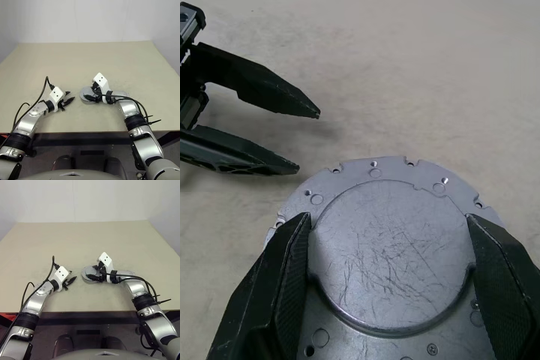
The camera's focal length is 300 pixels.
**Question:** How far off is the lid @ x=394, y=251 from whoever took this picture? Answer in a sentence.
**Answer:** The camera depth at the lid @ x=394, y=251 is 97 mm.

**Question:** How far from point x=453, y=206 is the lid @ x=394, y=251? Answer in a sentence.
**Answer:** The lid @ x=394, y=251 and point x=453, y=206 are 28 mm apart.

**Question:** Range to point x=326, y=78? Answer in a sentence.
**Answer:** Seen from the camera, point x=326, y=78 lies at a depth of 202 mm.

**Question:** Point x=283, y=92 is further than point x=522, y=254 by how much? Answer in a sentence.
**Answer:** The camera's distance to point x=283, y=92 is greater than its distance to point x=522, y=254 by 70 mm.

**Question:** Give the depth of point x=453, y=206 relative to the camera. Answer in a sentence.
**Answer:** Relative to the camera, point x=453, y=206 sits at a depth of 107 mm.

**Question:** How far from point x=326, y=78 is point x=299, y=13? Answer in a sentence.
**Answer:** Point x=326, y=78 lies at a distance from point x=299, y=13 of about 90 mm.

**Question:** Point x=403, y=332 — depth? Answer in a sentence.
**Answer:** Measured from the camera, point x=403, y=332 is 84 mm away.

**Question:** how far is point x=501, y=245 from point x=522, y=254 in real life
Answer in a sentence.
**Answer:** The straight-line distance between point x=522, y=254 and point x=501, y=245 is 5 mm.

